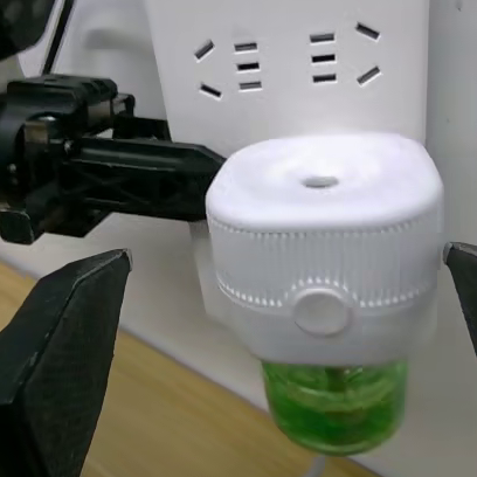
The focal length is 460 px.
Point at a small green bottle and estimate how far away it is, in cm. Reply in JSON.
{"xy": [337, 412], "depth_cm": 12.6}
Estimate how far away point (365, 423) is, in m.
0.128
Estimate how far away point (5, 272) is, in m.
0.481
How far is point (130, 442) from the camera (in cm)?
33.7
